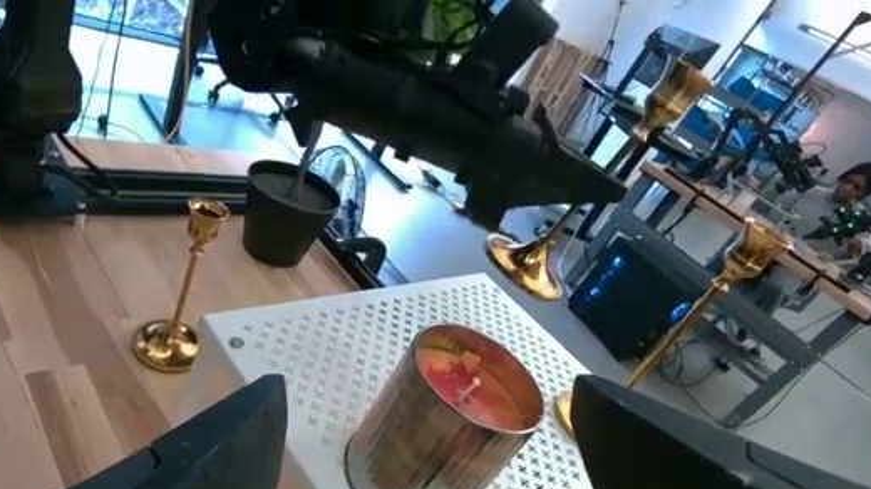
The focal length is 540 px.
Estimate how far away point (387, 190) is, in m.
3.35
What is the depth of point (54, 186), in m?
0.60
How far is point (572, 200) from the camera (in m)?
0.35
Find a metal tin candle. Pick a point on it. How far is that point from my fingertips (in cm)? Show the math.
Where the fingertips would meet: pixel (442, 393), depth ≈ 10.9 cm
Metal tin candle: pixel (454, 417), depth ≈ 24.5 cm
Forward = object depth - fingertip depth = 24.5 - 10.9 = 13.6 cm
Right of the fingertips ≈ 1.9 cm
Down from the fingertips ≈ 3.4 cm
Straight-line distance = √(forward² + right² + down²) = √(13.6² + 1.9² + 3.4²) = 14.1 cm
